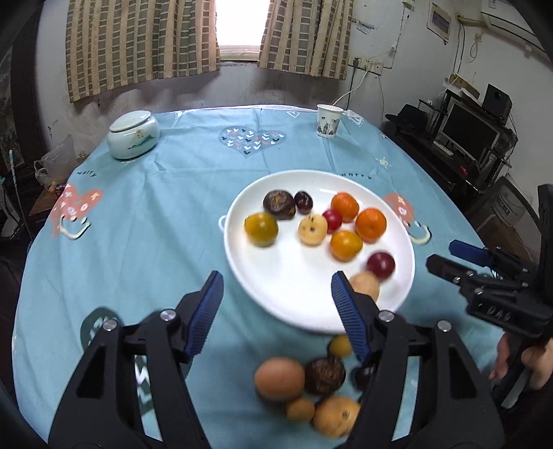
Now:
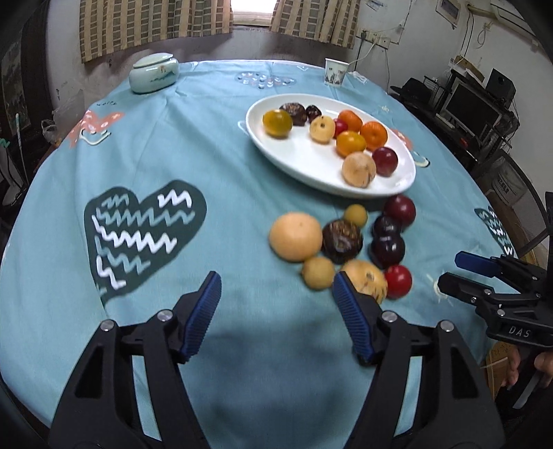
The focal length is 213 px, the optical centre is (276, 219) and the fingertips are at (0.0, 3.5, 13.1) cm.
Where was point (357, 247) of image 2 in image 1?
[338, 385]
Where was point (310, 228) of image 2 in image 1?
[292, 376]
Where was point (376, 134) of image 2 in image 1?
[374, 226]
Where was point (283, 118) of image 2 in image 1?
[266, 226]
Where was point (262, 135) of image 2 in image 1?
[245, 243]
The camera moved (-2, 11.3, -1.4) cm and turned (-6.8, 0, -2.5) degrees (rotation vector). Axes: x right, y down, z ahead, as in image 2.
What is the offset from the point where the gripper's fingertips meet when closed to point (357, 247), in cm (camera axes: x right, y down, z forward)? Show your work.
Match in image 1: (338, 385)
Lens distortion: too large to triangulate
Depth ≈ 17.6 cm
Right of the camera ≈ 7.1 cm
Down from the camera ≈ 2.5 cm
From the fingertips = (right, down, depth) - fingertips = (7.1, 2.5, 17.6) - (0.0, 3.5, 13.1) = (7.1, -1.0, 4.5) cm
Between the fingers? no
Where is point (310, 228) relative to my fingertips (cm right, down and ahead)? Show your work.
Match in image 1: (292, 376)
Lens distortion: too large to triangulate
Depth ≈ 17.1 cm
Right of the camera = (x - centre x) * depth / focal length = (310 - 276) * 17.1 / 213 = 2.7 cm
Down from the camera = (y - centre y) * depth / focal length = (228 - 219) * 17.1 / 213 = 0.7 cm
From the fingertips = (right, down, depth) - fingertips = (2.7, 0.7, 17.1) - (0.0, 3.5, 13.1) = (2.7, -2.8, 4.0) cm
Between the fingers? no
